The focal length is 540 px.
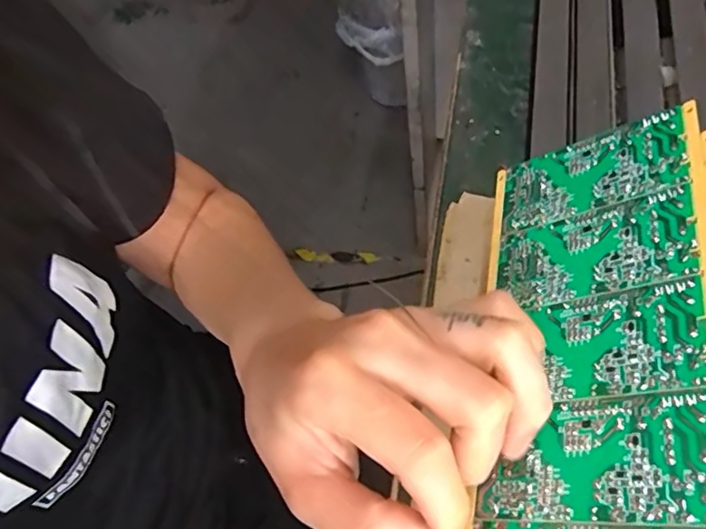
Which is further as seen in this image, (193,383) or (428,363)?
(193,383)

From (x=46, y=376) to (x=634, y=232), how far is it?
278 mm

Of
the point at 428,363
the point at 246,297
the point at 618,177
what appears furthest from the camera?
the point at 246,297

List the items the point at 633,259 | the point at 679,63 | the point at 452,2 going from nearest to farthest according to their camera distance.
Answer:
the point at 633,259
the point at 679,63
the point at 452,2

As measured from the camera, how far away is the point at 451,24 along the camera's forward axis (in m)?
0.95

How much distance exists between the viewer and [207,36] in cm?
191.0

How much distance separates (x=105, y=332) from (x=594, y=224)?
272mm

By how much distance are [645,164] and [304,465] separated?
0.18 m

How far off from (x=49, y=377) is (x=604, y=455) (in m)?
0.26

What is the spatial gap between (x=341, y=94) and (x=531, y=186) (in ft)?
5.29

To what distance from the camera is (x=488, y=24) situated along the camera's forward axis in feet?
1.83

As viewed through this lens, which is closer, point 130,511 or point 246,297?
point 246,297

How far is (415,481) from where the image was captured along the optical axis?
155 millimetres

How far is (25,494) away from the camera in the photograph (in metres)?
0.29

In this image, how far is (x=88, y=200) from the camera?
1.202 ft

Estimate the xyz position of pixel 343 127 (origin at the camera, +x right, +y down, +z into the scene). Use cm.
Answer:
(-1.4, -42.5, 180.5)

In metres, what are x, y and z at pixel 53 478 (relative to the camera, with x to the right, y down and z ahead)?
(-0.158, 0.117, 0.306)

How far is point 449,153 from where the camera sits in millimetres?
456

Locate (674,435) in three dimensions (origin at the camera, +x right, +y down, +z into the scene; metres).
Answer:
(0.103, 0.054, 0.154)

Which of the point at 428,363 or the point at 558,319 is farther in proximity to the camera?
the point at 558,319

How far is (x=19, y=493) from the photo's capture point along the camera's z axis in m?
0.29

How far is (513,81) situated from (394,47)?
1.01 meters

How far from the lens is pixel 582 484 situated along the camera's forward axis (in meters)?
0.17
